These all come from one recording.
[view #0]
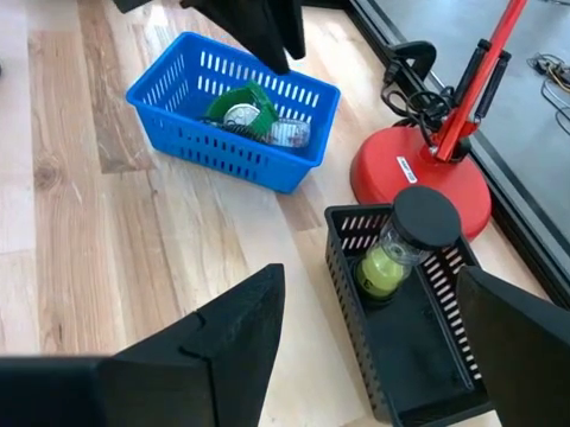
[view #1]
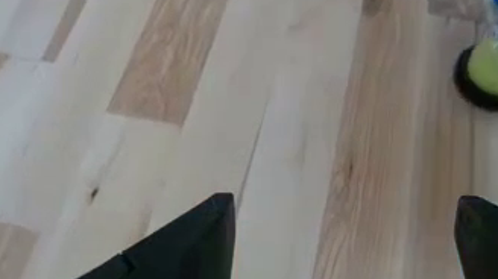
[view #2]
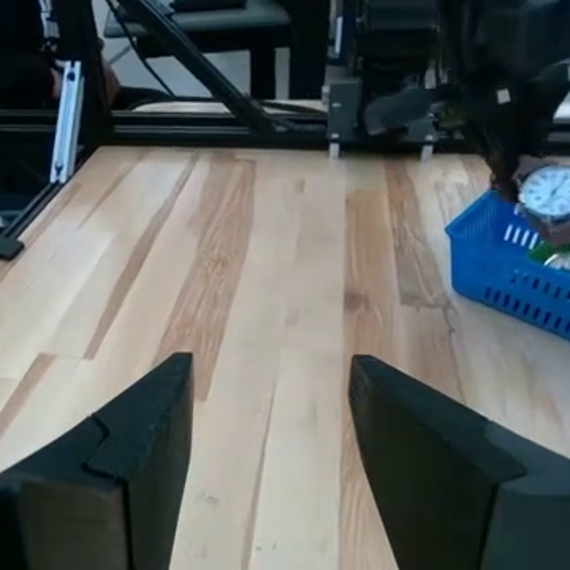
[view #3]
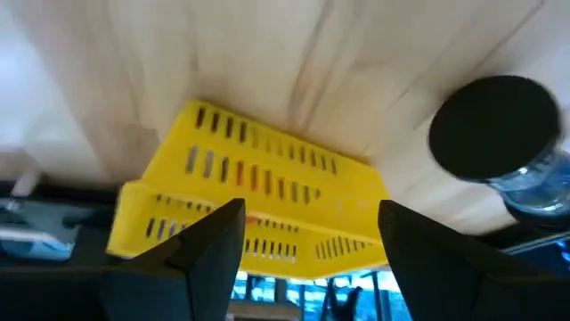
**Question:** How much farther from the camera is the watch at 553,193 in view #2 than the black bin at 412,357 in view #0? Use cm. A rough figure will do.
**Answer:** 5 centimetres.

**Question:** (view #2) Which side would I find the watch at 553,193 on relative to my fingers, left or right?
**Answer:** Right.

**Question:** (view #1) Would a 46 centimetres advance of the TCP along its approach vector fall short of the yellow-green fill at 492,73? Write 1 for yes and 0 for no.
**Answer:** 0

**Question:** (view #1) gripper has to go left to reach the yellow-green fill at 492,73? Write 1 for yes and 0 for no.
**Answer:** 0

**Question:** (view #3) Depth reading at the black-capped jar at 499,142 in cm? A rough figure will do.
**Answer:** 11 centimetres.

